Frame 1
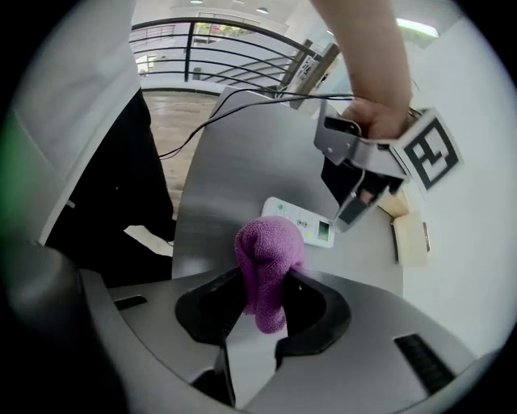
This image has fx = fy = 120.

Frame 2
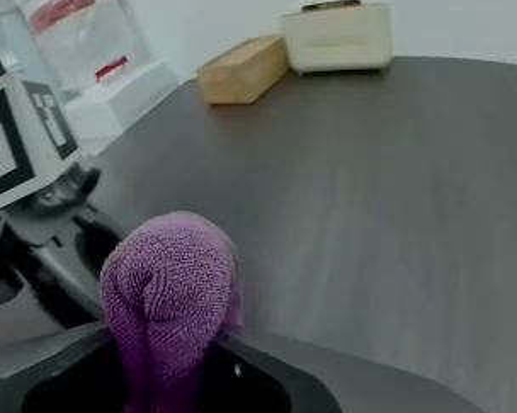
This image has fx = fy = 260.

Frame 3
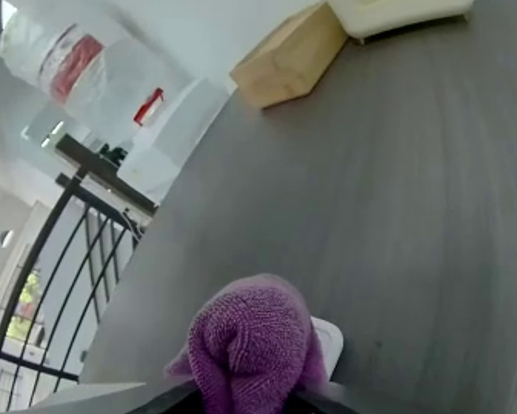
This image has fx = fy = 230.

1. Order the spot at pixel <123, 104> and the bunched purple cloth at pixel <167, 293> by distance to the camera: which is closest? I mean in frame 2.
the bunched purple cloth at pixel <167, 293>
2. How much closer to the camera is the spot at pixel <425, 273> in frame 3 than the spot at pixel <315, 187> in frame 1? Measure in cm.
12.6 cm
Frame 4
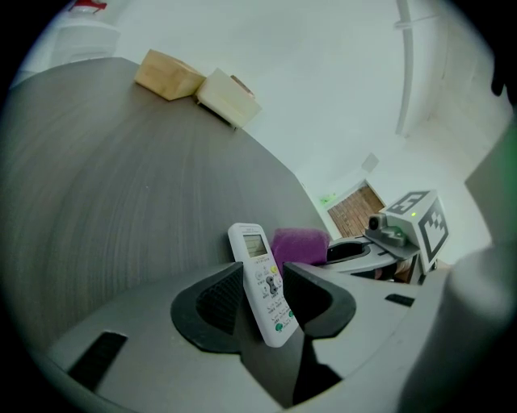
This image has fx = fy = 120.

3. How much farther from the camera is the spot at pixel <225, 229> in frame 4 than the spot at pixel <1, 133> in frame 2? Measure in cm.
6.1 cm
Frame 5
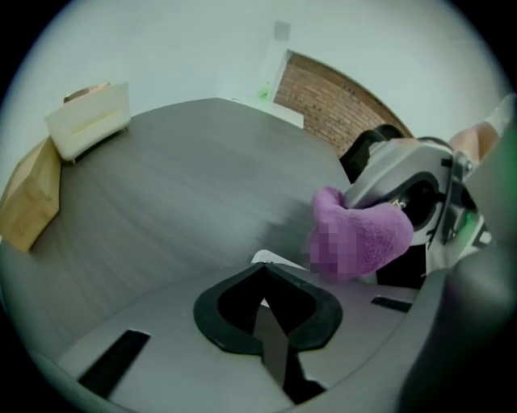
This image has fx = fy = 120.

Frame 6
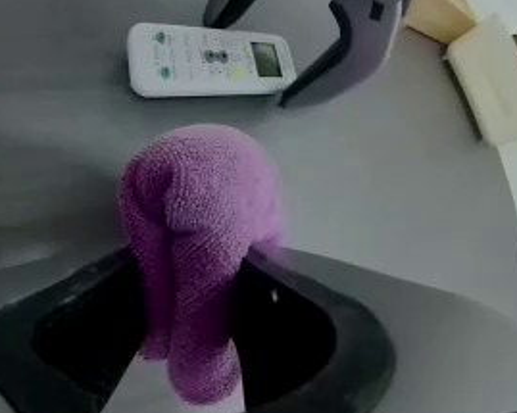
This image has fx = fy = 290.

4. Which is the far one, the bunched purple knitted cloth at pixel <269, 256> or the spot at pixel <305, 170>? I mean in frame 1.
the spot at pixel <305, 170>
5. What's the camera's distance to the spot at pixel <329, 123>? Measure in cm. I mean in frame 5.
128.1 cm
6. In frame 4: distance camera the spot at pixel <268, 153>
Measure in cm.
62.6 cm
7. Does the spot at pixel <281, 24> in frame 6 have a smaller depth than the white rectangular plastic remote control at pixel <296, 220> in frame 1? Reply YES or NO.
NO
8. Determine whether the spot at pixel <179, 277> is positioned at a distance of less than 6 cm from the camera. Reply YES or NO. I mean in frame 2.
NO
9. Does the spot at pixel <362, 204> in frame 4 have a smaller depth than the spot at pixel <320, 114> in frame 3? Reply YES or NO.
NO
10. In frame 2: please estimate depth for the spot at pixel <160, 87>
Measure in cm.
67.1 cm
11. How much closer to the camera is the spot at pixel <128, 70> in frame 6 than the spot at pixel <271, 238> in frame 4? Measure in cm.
3.9 cm
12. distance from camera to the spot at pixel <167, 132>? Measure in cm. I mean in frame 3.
52.2 cm
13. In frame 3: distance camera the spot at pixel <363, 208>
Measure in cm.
16.8 cm
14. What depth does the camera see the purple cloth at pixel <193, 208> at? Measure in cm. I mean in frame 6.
8.5 cm
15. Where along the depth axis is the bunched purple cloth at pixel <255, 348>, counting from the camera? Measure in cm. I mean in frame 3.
7.0 cm
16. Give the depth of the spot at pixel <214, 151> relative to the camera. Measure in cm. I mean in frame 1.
18.3 cm
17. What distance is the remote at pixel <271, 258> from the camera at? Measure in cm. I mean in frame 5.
12.4 cm
